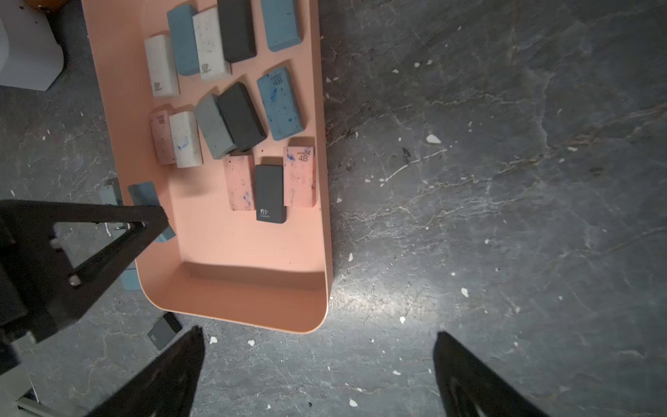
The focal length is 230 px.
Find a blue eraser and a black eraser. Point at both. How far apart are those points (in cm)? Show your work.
Blue eraser: pixel (274, 84), depth ≈ 17.7 cm
Black eraser: pixel (269, 198), depth ≈ 19.6 cm
Difference across the image ≈ 8.0 cm
Depth difference = 19.6 − 17.7 = 1.9 cm
Total distance = √(difference across the image² + depth difference²) = √(8.0² + 1.9²) = 8.2 cm
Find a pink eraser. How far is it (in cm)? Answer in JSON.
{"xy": [299, 155], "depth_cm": 18.1}
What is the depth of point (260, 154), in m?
0.20
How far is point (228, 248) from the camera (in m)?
0.23
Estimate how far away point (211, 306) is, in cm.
20.9
